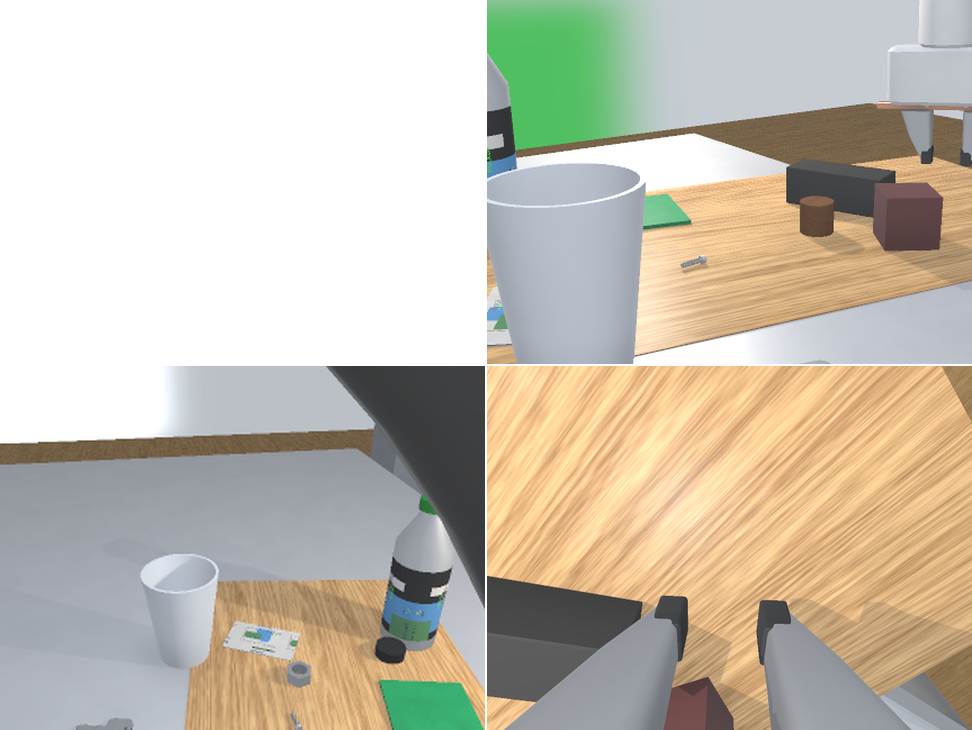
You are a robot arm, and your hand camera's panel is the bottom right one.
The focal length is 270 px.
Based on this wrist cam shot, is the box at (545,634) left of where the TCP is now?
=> Yes
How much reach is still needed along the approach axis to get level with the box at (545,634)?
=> About 0.6 centimeters, forward only.
